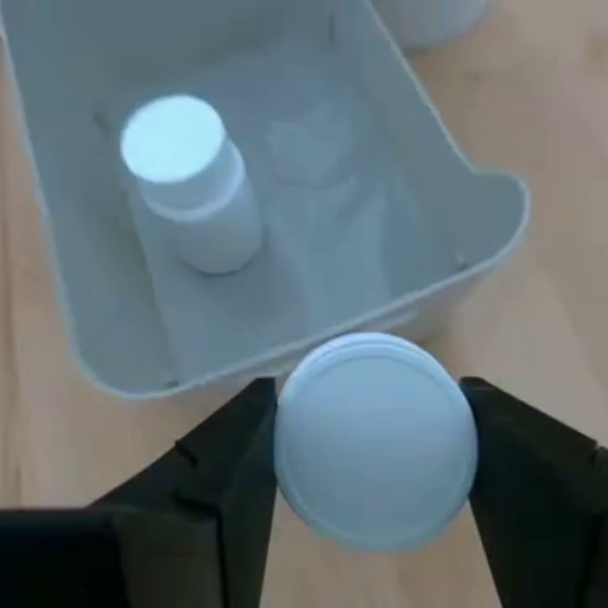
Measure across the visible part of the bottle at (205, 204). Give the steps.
Real size ~ 7.7 cm
Edge pixels: (153, 100), (238, 270)
Size in the image = sqrt((238 - 153)**2 + (270 - 100)**2) = 190 px
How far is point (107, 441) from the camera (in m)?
0.224
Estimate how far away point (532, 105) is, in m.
0.257
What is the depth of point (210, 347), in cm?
23.3
